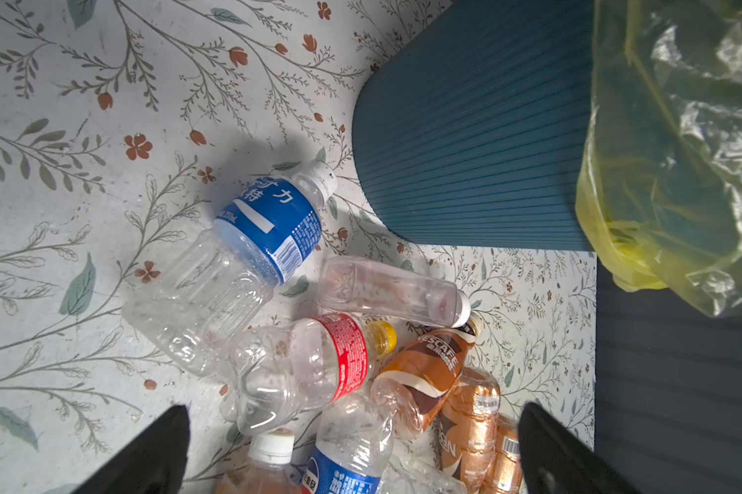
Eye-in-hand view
**Which is horizontally closer to the right edge of the image, the red label at (347, 335) or the brown-labelled bottle at (472, 405)?**
The brown-labelled bottle.

**To keep clear of the brown-labelled bottle at (472, 405), which way should the gripper head, right or left, from the camera's view?**
Left.

